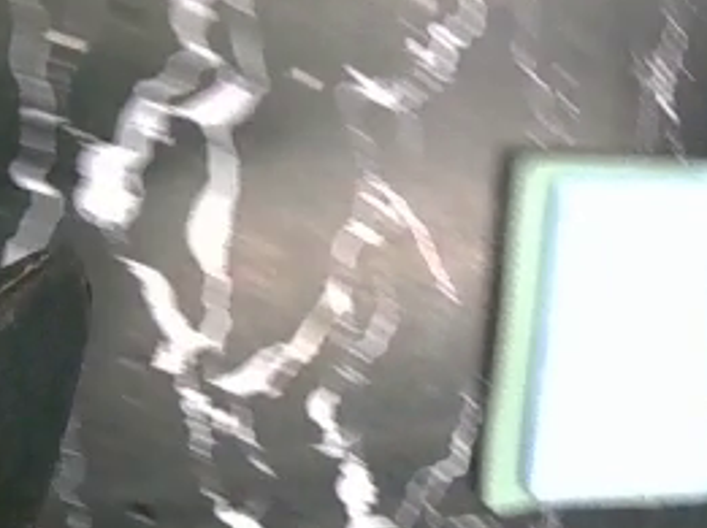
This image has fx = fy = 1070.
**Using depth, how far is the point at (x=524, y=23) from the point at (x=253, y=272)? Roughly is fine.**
Roughly 100 millimetres

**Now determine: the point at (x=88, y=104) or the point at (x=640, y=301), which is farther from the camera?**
The point at (x=640, y=301)

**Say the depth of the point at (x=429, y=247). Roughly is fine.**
Roughly 297 millimetres

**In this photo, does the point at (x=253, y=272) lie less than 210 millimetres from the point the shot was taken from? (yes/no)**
No

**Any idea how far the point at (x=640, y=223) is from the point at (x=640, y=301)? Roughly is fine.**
Roughly 23 millimetres

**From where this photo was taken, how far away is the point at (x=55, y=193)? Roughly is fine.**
Roughly 273 millimetres

